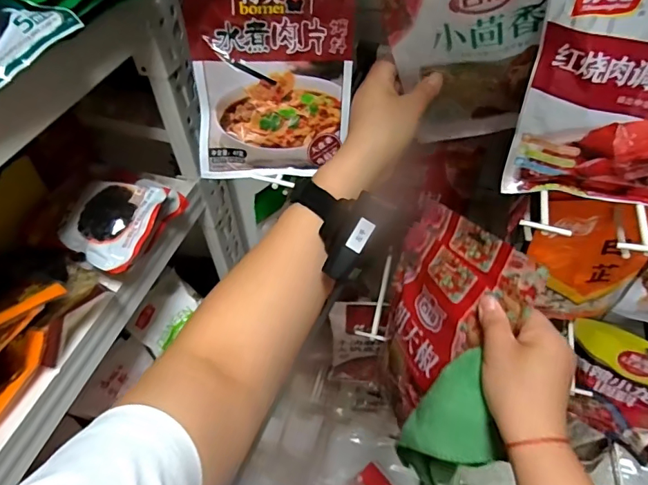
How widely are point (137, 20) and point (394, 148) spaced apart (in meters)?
0.35

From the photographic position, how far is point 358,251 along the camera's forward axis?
13.39 inches

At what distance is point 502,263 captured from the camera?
1.395 feet

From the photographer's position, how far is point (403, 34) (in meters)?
0.39

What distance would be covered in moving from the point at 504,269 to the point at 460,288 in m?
0.05

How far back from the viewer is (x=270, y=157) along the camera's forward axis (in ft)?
1.44

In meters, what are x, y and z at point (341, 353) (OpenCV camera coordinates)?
(0.027, 0.174, 0.741)

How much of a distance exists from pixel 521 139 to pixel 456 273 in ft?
0.46

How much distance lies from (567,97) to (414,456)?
36.0cm

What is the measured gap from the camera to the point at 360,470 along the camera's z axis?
103.6 cm

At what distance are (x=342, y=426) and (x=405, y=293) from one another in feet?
2.20

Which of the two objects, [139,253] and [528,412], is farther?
[139,253]

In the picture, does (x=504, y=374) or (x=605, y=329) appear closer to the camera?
(x=504, y=374)

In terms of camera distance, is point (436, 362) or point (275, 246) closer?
point (275, 246)

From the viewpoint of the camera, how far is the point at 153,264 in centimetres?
67.0

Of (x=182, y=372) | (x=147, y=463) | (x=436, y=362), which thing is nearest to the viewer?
(x=147, y=463)

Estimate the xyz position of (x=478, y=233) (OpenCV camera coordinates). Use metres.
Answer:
(0.147, -0.010, 0.452)

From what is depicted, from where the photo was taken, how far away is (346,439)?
107.9 cm

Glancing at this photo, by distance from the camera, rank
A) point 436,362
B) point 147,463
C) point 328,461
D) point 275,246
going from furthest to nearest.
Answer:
point 328,461, point 436,362, point 275,246, point 147,463

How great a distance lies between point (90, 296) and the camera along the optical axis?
0.55 m

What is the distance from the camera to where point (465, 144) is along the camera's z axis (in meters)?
0.53

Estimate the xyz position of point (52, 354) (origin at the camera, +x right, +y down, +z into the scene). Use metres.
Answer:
(-0.316, 0.130, 0.525)
